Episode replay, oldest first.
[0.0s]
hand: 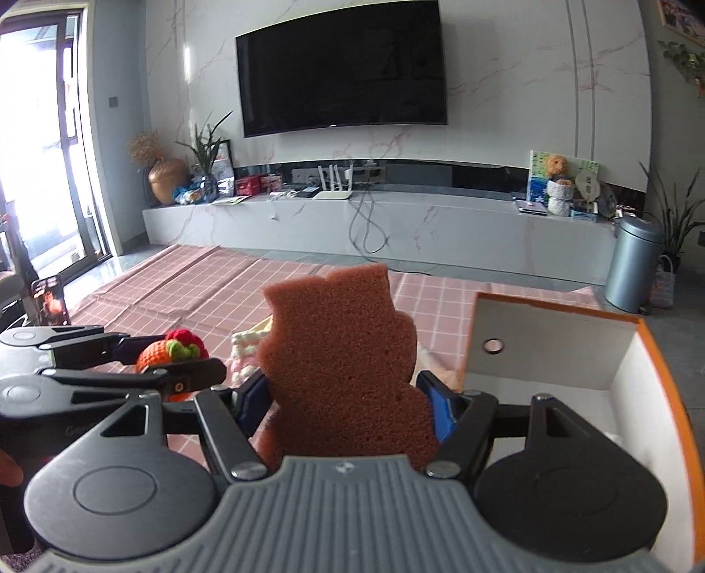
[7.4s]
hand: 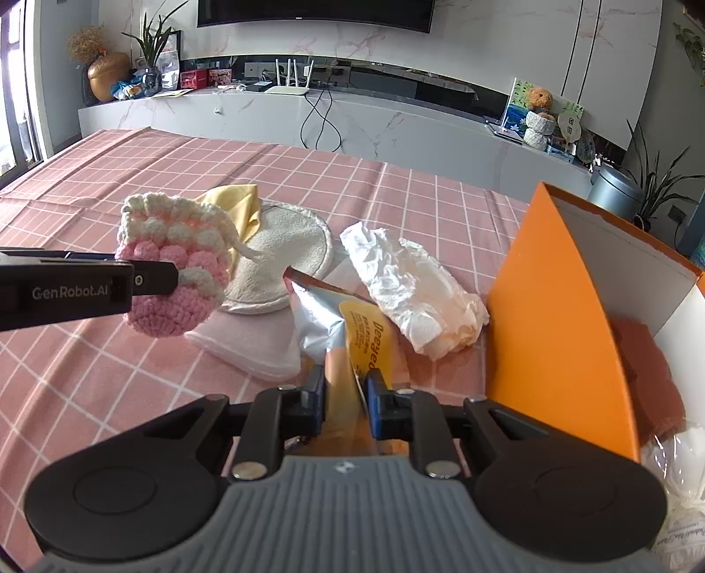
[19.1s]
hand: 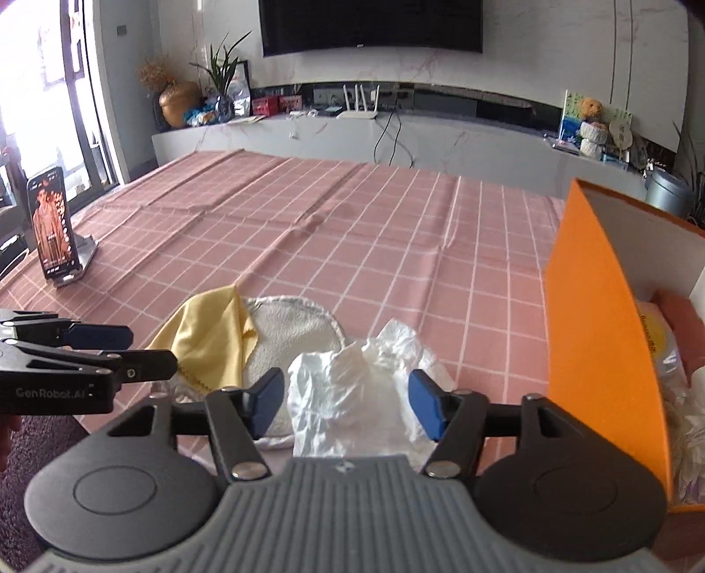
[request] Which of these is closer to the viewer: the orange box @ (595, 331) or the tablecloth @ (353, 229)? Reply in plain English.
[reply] Of the tablecloth @ (353, 229) and the orange box @ (595, 331), the one nearer the lens is the orange box.
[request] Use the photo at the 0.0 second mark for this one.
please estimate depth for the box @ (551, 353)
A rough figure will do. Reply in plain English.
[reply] The range from the camera to the box @ (551, 353) is 1 foot.
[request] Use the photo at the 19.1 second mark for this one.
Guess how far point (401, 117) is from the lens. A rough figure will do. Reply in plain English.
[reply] From where the picture was taken, point (401, 117) is about 5 feet away.
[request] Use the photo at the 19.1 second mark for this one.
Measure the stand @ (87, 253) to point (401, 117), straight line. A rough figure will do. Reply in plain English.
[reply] Taking depth into account, the stand @ (87, 253) and point (401, 117) are 5 feet apart.
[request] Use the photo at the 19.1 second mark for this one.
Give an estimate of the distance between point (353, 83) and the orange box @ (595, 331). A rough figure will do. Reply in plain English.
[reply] The distance separating point (353, 83) and the orange box @ (595, 331) is roughly 6 feet.
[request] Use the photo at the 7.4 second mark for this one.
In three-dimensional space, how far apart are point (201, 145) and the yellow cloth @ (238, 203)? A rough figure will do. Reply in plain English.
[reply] Measured point to point, point (201, 145) and the yellow cloth @ (238, 203) are 1 foot apart.
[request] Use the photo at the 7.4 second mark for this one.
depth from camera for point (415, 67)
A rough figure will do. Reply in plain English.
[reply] The depth at point (415, 67) is 4 feet.
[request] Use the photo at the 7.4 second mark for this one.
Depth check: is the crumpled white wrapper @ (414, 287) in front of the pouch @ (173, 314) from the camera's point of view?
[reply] no
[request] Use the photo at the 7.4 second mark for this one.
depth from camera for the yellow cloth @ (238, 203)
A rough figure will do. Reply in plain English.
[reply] Relative to the camera, the yellow cloth @ (238, 203) sits at a depth of 1 foot.
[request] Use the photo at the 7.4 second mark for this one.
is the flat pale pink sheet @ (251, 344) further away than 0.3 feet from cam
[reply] yes
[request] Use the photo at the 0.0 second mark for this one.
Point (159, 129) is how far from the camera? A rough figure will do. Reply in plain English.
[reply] The camera sees point (159, 129) at a depth of 7 feet.
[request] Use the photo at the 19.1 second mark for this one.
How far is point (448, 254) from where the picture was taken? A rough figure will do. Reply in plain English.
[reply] Measured from the camera, point (448, 254) is 1 foot away.
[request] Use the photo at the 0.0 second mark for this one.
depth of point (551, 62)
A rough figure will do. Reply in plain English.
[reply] The range from the camera to point (551, 62) is 4 feet.
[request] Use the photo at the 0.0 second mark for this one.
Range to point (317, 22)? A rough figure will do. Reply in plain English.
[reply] Looking through the camera, point (317, 22) is about 4 feet away.
